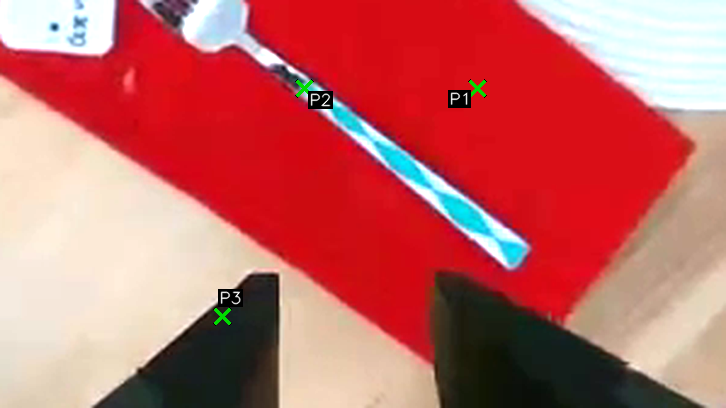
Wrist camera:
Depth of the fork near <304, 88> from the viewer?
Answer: The depth is 26.1cm.
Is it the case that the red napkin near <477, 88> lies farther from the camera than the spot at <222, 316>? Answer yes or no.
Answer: Yes.
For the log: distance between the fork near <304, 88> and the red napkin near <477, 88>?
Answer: About 5.9cm apart.
